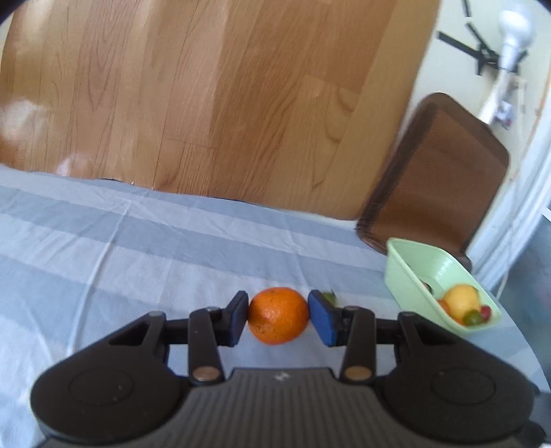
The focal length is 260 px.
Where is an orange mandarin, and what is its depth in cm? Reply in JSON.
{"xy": [278, 315], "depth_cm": 13.1}
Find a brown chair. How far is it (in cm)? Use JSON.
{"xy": [437, 179], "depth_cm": 42.4}
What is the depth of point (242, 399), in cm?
4.9
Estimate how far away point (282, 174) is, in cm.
40.1
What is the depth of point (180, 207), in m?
0.332
